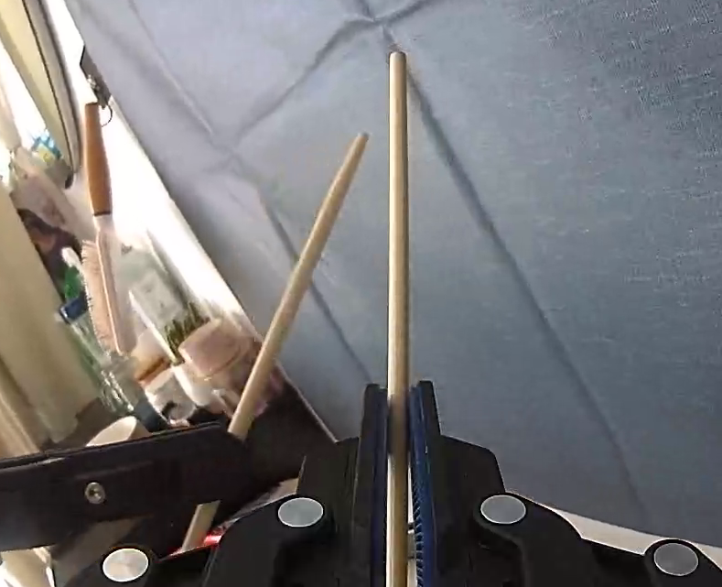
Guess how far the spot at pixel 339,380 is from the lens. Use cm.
47.8 centimetres, roughly.

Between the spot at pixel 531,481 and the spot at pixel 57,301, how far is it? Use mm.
approx 1017 millimetres

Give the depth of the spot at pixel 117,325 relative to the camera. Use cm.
Its depth is about 49.8 centimetres.

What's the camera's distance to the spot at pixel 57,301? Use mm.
That's 1041 millimetres.

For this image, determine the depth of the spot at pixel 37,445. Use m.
0.940 metres from the camera.

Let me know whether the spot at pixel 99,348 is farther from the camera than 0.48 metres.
Yes.

